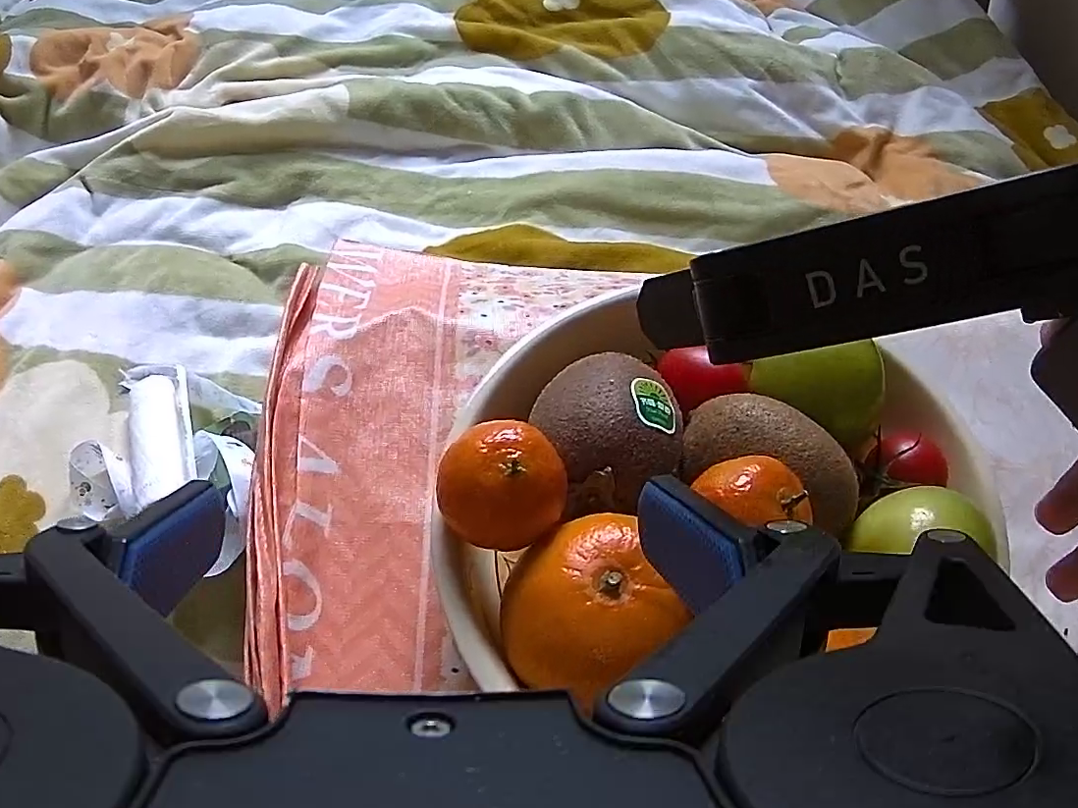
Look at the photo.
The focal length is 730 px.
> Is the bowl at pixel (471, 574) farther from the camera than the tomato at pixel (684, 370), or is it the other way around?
The tomato
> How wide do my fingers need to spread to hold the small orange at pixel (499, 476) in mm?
36 millimeters
